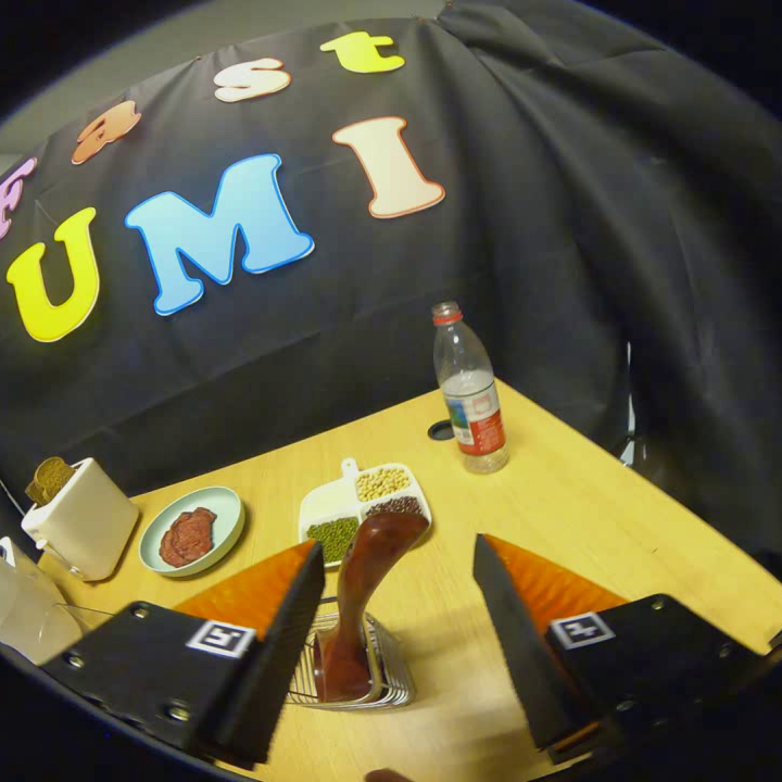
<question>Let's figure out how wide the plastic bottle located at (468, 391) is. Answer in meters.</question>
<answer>0.057</answer>
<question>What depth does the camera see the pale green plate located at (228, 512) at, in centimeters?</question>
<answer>45.5</answer>
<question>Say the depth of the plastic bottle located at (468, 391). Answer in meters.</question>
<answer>0.352</answer>
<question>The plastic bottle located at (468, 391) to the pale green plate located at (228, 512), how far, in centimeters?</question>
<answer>39.4</answer>
